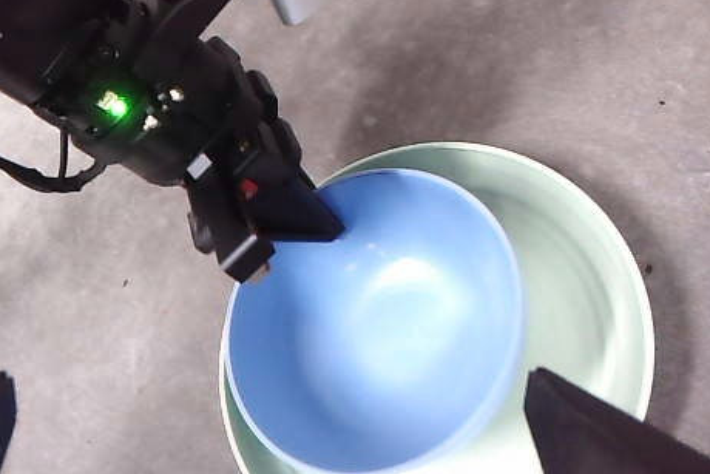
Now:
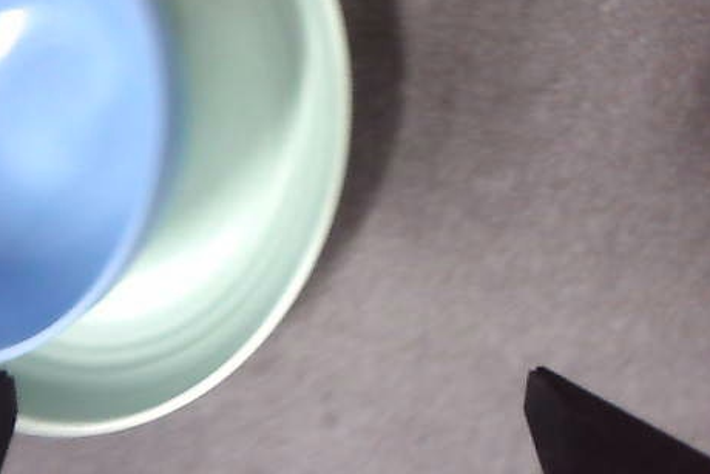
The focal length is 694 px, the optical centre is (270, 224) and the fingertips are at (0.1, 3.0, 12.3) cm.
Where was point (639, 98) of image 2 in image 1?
out of view
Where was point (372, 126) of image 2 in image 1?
[661, 402]
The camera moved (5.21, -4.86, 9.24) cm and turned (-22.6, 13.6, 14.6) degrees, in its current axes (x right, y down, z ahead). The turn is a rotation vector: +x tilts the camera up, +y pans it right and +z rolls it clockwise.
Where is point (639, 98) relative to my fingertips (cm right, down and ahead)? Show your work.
In image 1: out of view, so can't triangulate
Depth by eye ~ 19.4 cm
Right of the camera = (x - centre x) * depth / focal length = (639 - 270) * 19.4 / 694 = 10.3 cm
Down from the camera = (y - centre y) * depth / focal length = (98 - 224) * 19.4 / 694 = -3.5 cm
Offset = (right, down, depth) - fingertips = (10.3, -3.5, 19.4) - (0.1, 3.0, 12.3) = (10.2, -6.5, 7.1) cm
Is that point where the fingertips would close? no
